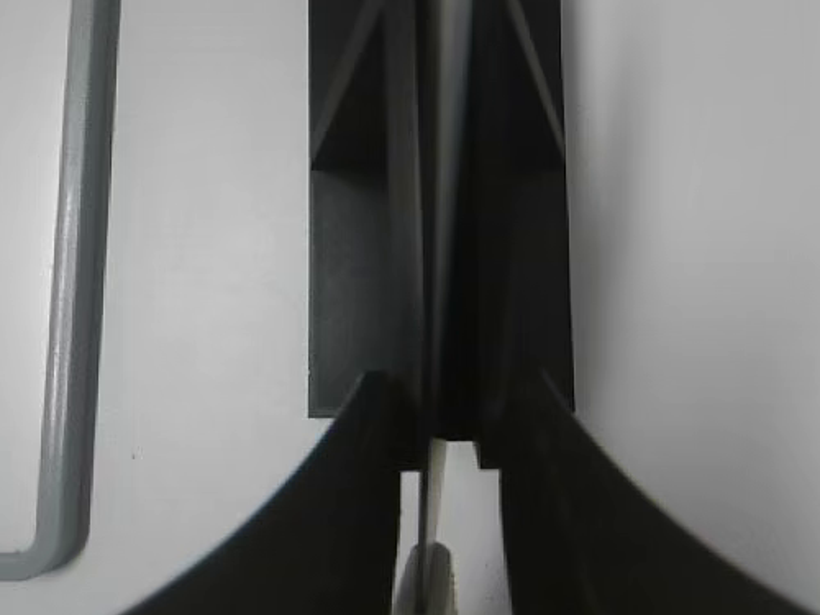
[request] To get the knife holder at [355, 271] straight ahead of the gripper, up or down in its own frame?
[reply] Down
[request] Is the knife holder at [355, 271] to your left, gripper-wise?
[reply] Yes
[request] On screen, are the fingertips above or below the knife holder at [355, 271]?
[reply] Below
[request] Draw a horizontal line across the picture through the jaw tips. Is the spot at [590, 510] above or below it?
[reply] Below
